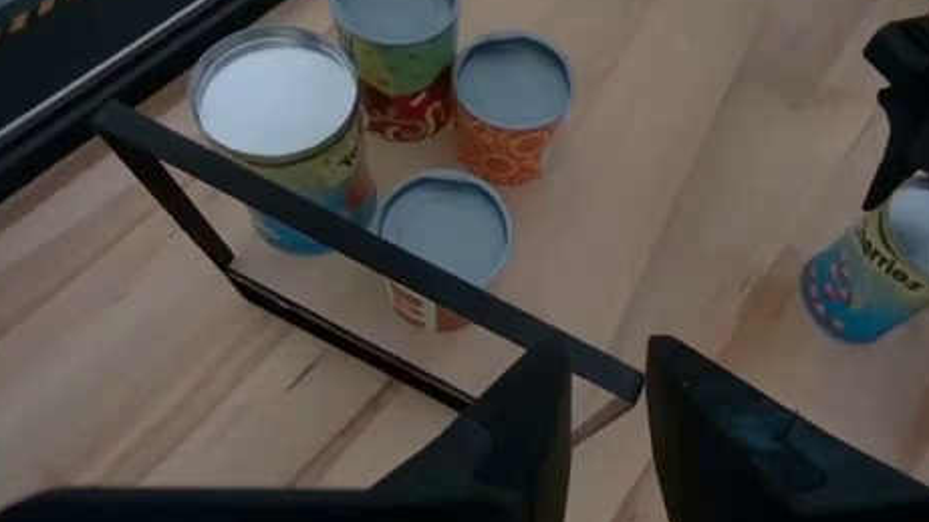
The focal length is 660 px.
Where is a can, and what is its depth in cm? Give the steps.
Pixel: (275, 79)
Endpoints: (201, 58), (363, 143)
Apparent size = √((363 − 201)² + (143 − 58)²) = 183 px
Real size ≈ 7.6 cm
Depth = focal length × real size ÷ apparent size = 660 × 7.6 ÷ 183 = 27.4 cm
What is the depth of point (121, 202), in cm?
38.5
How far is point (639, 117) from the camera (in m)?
0.425
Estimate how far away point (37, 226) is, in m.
0.371
